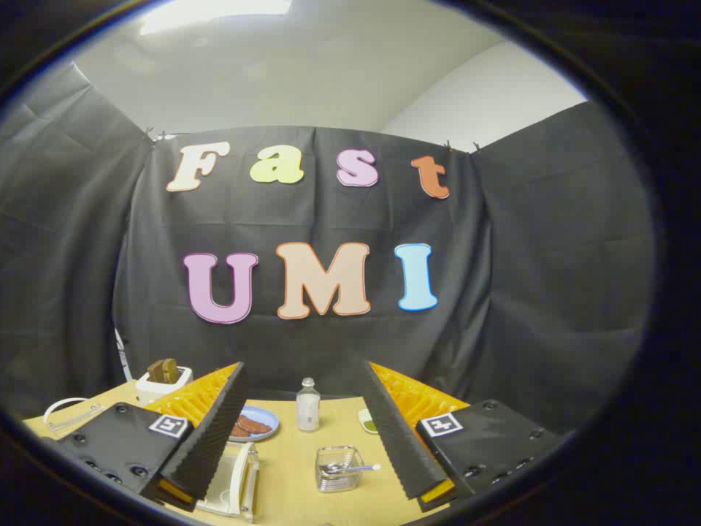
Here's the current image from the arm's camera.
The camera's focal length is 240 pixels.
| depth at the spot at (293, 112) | 74 inches. |
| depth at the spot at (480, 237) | 41 inches. |
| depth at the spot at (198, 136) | 36 inches. |
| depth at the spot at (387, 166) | 41 inches. |
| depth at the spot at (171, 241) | 31 inches. |
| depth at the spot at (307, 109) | 74 inches. |
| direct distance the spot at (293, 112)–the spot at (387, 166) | 64 inches. |
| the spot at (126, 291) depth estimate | 27 inches. |
